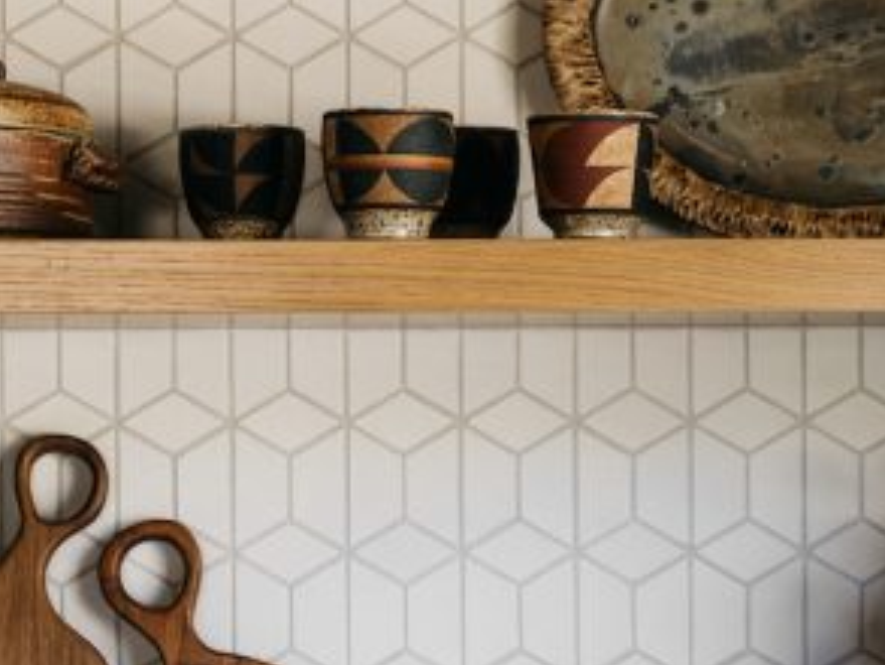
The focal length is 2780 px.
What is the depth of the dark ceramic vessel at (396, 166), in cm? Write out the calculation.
Edge pixels: (322, 174), (454, 174)
Real size ≈ 11.0 cm
Size in the image = 454 − 322 = 132 px
Distance from the camera = focal length × real size / size in the image = 2780 × 11.0 / 132 = 231.7 cm
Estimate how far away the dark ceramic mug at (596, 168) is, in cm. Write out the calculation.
Edge pixels: (589, 113), (589, 236)
Real size ≈ 10.2 cm
Size in the image = 236 − 113 = 123 px
Distance from the camera = focal length × real size / size in the image = 2780 × 10.2 / 123 = 230.5 cm
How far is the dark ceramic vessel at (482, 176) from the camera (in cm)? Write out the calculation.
Edge pixels: (496, 126), (469, 240)
Real size ≈ 10.1 cm
Size in the image = √((496 − 469)² + (240 − 126)²) = 117 px
Distance from the camera = focal length × real size / size in the image = 2780 × 10.1 / 117 = 240.0 cm
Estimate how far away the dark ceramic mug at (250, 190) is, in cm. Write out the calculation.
Edge pixels: (178, 181), (304, 181)
Real size ≈ 10.8 cm
Size in the image = 304 − 178 = 126 px
Distance from the camera = focal length × real size / size in the image = 2780 × 10.8 / 126 = 238.3 cm
